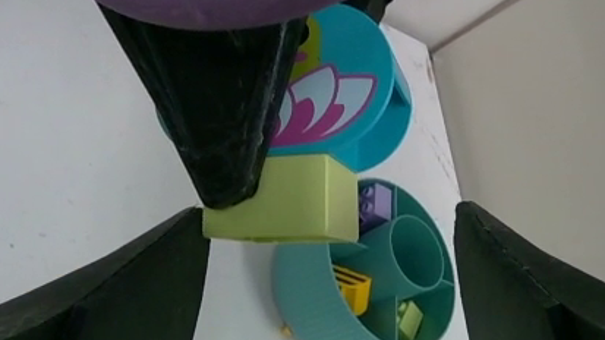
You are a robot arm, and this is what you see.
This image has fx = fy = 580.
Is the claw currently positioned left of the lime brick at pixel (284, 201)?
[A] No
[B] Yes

A

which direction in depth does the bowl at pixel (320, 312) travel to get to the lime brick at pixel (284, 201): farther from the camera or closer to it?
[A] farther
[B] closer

B

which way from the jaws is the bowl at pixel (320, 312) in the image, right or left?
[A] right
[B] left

B

